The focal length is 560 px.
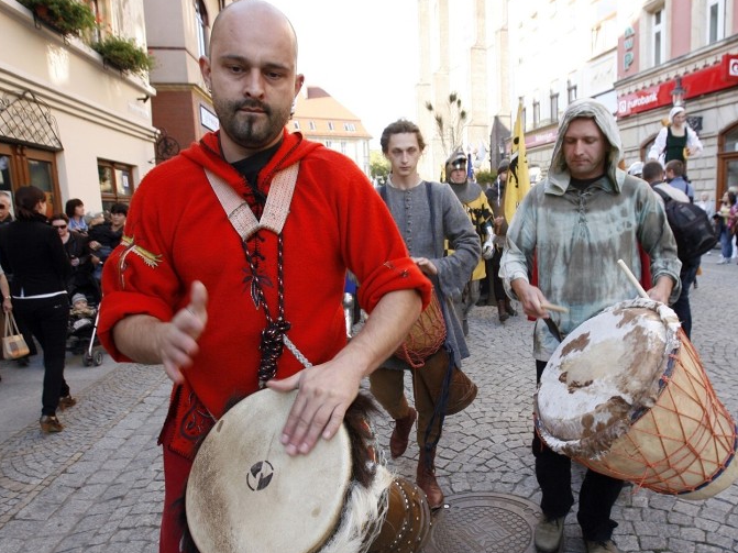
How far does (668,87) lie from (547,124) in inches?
447

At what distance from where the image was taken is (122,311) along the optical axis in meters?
1.42

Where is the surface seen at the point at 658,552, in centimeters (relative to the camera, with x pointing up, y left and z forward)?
(-128, -134, 251)

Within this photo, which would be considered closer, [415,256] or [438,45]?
[415,256]

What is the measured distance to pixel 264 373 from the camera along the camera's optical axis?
1507 mm

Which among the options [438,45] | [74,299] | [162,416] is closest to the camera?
[162,416]

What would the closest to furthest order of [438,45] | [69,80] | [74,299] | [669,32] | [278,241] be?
1. [278,241]
2. [74,299]
3. [69,80]
4. [669,32]
5. [438,45]

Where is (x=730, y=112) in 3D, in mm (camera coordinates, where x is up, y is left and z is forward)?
(4566, -10079, 14973)

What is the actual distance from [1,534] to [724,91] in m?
18.2

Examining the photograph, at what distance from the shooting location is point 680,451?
1783mm

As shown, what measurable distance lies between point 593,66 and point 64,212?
69.2ft

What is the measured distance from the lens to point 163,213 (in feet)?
5.06

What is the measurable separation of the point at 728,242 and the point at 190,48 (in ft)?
47.7

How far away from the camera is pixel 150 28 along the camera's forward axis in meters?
14.7

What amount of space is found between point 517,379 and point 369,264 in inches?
158

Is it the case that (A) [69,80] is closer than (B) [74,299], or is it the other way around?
(B) [74,299]

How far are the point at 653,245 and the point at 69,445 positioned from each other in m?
4.26

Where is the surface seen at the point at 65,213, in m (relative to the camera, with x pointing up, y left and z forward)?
(0.94, 4.52, 8.71)

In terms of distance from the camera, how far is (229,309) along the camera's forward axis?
1501 millimetres

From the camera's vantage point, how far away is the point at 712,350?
5659 mm

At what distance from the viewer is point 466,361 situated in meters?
5.85

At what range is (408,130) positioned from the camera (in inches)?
144

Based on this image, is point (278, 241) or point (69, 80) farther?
point (69, 80)
